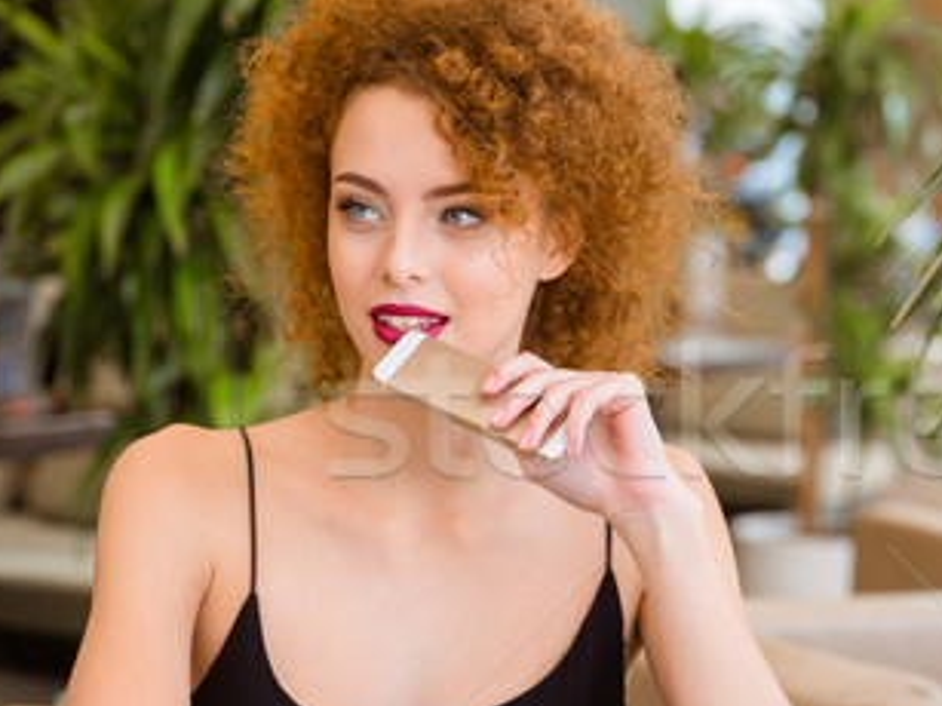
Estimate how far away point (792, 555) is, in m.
5.97
